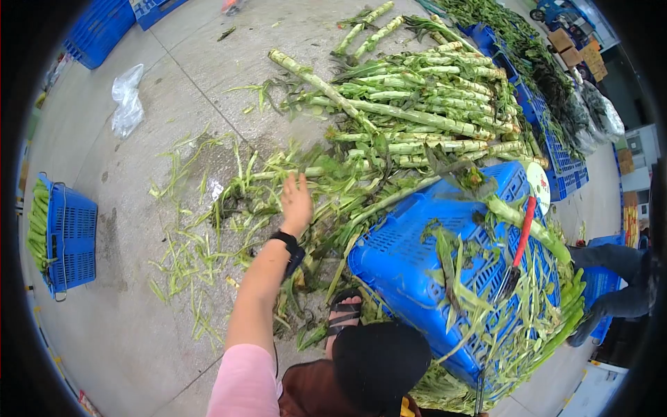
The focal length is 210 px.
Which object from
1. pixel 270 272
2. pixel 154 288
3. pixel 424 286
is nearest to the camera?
pixel 424 286

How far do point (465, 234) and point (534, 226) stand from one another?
0.183m

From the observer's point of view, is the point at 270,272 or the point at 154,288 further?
the point at 154,288

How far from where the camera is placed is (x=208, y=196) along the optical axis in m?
0.595

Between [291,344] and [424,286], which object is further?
[291,344]

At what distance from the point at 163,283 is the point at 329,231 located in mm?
657

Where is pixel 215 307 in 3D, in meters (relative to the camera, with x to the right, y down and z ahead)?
(-0.421, 0.316, 0.571)

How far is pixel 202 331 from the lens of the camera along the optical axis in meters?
0.558

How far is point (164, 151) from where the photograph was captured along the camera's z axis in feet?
1.902

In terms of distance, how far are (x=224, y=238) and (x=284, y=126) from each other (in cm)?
40.8

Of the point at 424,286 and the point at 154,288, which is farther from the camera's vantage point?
the point at 154,288

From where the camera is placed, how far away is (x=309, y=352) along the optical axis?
60.1cm

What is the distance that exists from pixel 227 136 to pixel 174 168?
0.241 meters

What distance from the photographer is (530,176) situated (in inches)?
23.03

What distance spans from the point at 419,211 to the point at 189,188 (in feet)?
2.449

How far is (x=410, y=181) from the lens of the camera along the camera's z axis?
2.135 feet

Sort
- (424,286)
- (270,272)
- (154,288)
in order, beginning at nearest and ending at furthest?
(424,286), (270,272), (154,288)

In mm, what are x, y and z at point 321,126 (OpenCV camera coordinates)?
(-69, -283, 659)

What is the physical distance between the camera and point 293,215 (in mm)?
470

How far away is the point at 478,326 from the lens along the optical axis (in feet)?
0.983

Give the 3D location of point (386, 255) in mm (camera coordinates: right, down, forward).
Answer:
(121, 116, 566)

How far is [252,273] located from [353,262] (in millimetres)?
358

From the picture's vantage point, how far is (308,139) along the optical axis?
0.647 meters
